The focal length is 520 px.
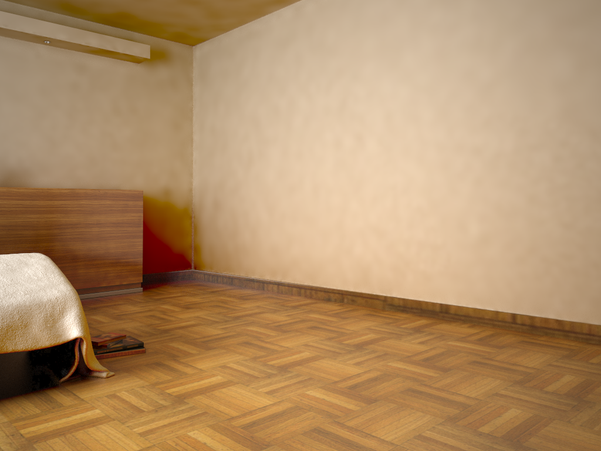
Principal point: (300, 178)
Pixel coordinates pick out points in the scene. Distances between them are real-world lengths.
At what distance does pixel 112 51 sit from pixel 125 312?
7.89 ft

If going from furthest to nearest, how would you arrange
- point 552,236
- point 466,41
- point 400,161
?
1. point 400,161
2. point 466,41
3. point 552,236

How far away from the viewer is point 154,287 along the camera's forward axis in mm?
4835

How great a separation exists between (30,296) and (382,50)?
9.01 feet

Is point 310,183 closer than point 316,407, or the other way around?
point 316,407

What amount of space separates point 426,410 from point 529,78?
2006 mm

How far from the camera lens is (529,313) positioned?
293cm

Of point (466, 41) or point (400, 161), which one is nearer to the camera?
point (466, 41)

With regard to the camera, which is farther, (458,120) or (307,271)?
(307,271)

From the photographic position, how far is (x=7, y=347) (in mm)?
1930

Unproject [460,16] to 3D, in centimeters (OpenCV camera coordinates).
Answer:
(102, -104, 330)

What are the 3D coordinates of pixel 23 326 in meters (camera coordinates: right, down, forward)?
(-1.06, 0.57, 1.98)

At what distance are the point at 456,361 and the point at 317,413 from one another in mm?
888

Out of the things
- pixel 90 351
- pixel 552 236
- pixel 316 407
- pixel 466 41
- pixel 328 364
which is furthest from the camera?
pixel 466 41

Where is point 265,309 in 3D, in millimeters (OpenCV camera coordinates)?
(-250, 932, 3709)

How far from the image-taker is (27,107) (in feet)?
14.5

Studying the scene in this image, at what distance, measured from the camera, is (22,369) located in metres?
2.33

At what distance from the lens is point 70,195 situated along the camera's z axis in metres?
4.19

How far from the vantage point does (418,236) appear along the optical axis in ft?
11.4

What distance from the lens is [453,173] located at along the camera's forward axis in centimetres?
330

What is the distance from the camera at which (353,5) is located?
3961 mm

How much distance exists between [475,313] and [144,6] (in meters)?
3.59

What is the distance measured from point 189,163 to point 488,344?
366cm
